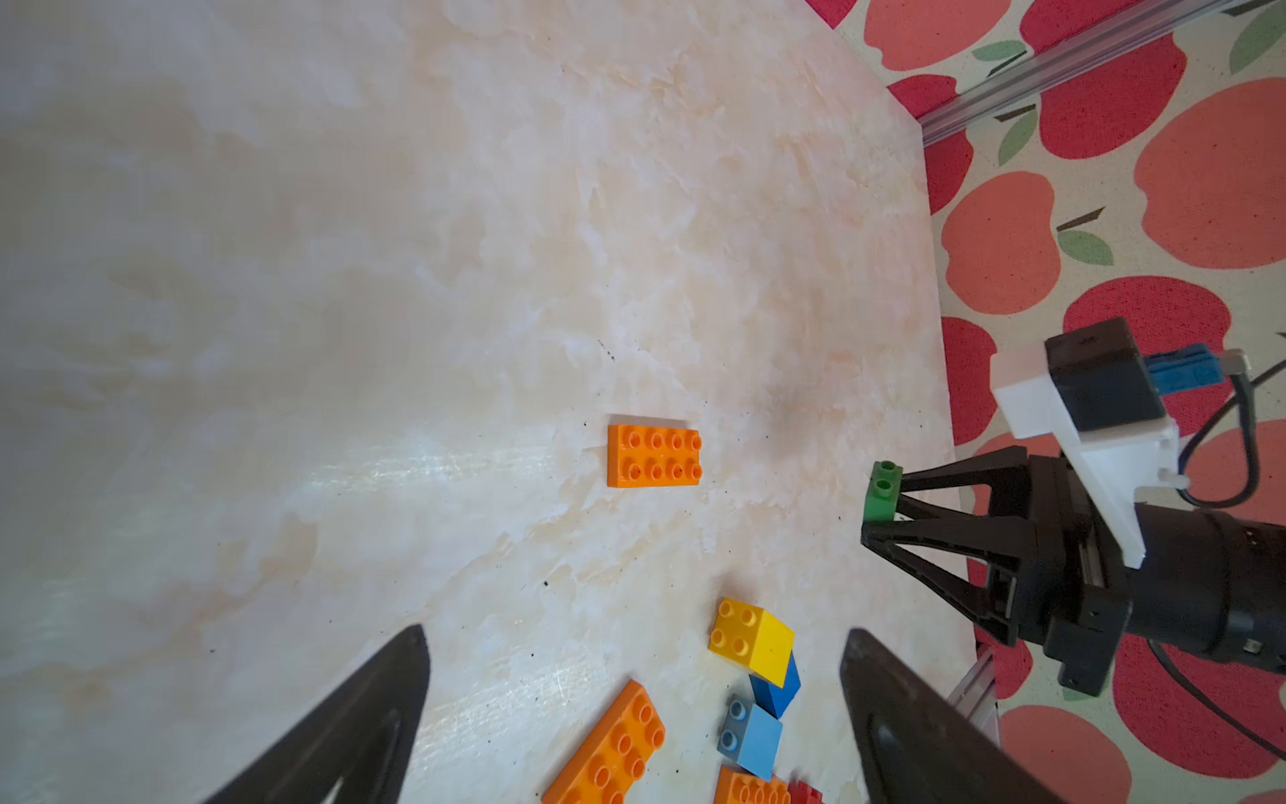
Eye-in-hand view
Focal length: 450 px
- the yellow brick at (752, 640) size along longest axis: 4.8 centimetres
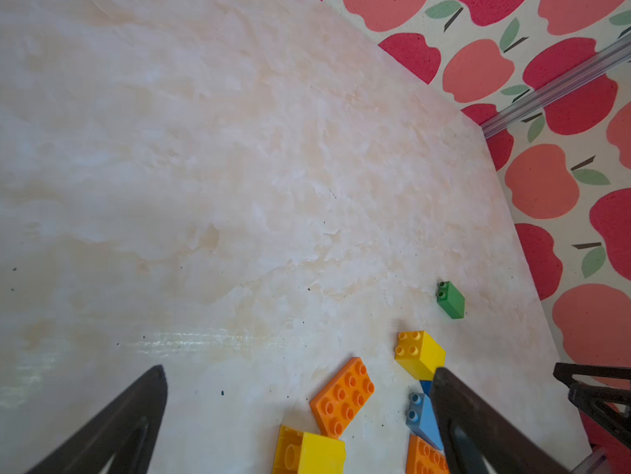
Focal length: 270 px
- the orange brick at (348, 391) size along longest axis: 6.3 centimetres
